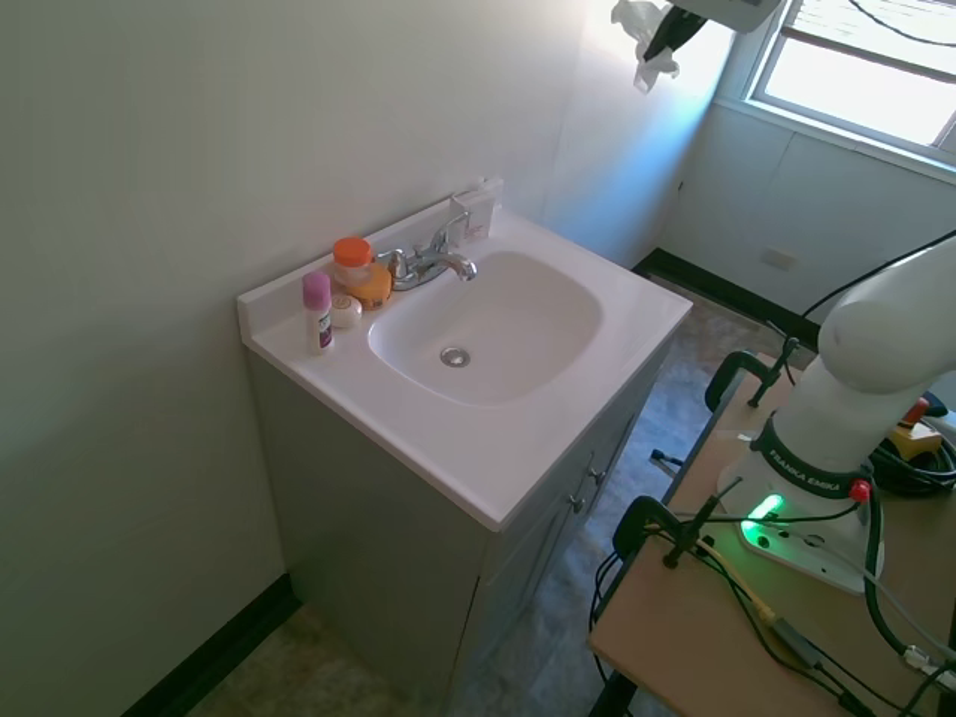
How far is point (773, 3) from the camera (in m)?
0.80
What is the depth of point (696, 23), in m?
0.84
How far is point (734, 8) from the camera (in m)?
0.81
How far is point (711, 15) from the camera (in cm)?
81.9
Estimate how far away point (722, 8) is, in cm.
81.0
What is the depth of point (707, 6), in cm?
80.6
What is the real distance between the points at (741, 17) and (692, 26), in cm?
6.6
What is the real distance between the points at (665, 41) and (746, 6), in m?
0.11
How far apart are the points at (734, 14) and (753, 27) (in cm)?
4.4
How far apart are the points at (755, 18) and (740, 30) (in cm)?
2.3
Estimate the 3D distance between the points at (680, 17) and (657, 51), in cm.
5.8
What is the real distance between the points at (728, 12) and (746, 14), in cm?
2.8
